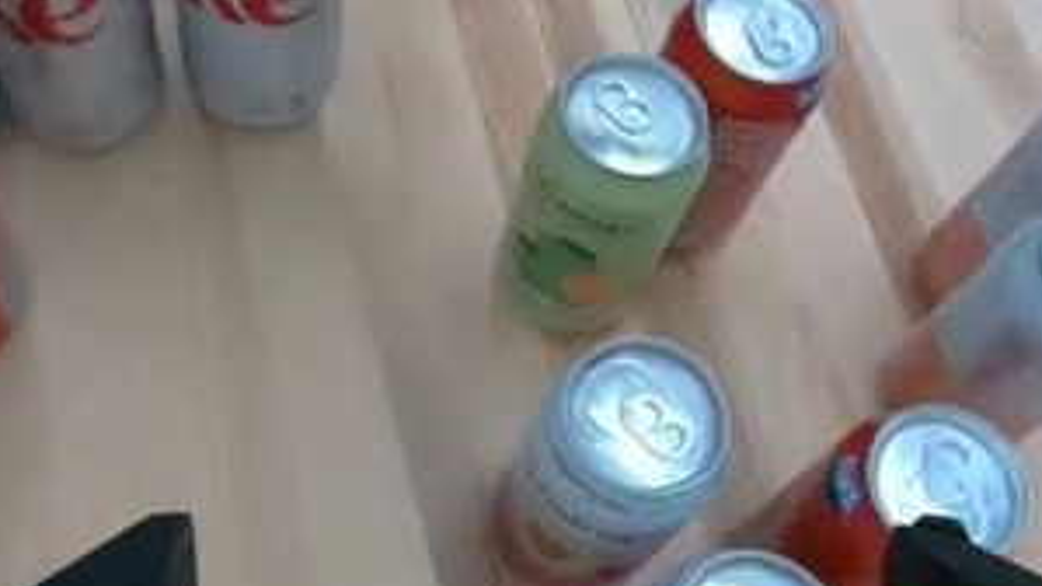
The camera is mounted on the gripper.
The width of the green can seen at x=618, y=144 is 0.06 meters.
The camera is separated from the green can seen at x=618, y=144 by 0.40 meters.
